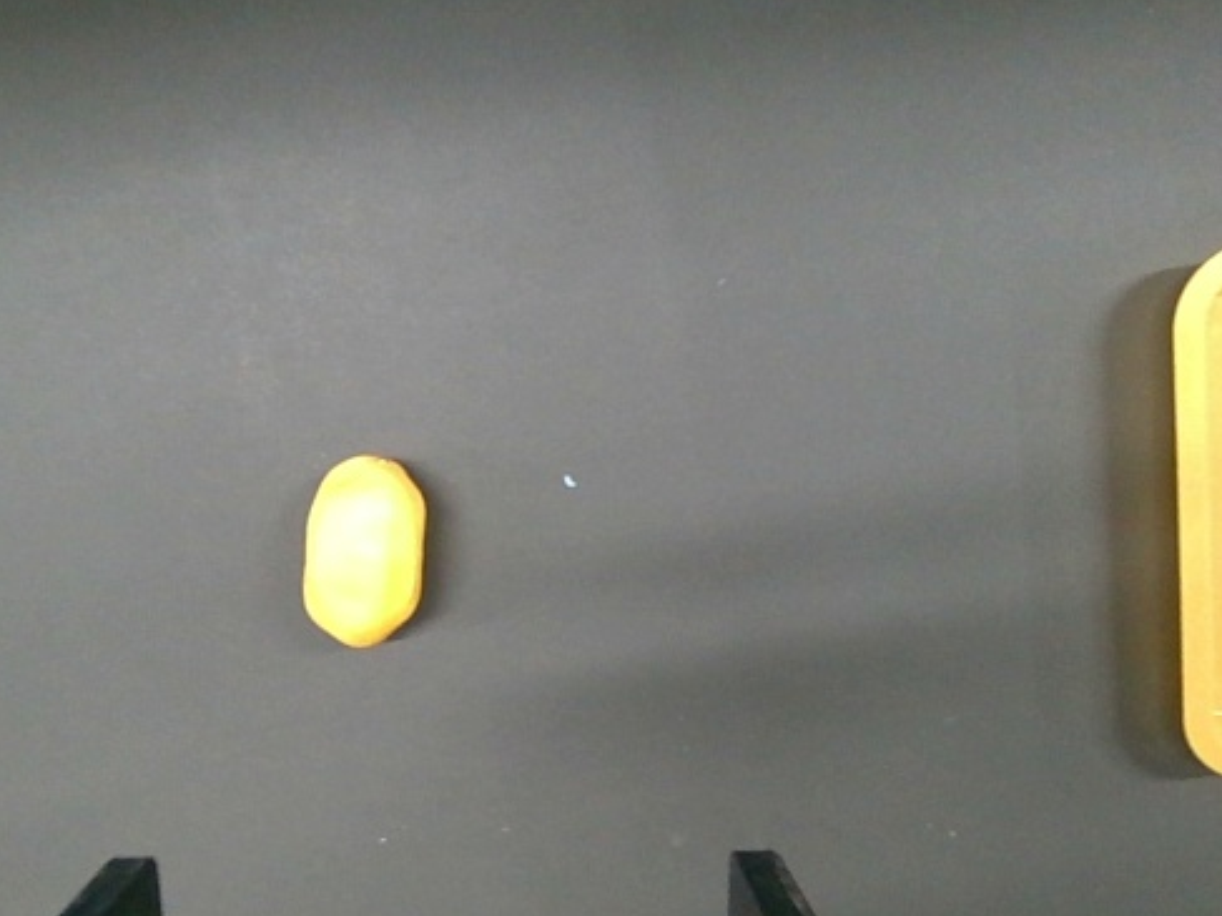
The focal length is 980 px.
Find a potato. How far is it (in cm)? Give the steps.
Pixel: (367, 553)
Endpoints: (358, 648), (371, 455)
Apparent size = √((371 - 358)² + (648 - 455)²) = 193 px
Physical size ≈ 9.5 cm
Distance from the camera = focal length · physical size / apparent size = 980 · 9.5 / 193 = 48.2 cm
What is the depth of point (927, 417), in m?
0.483
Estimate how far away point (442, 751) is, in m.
0.522
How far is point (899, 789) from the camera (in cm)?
51.9
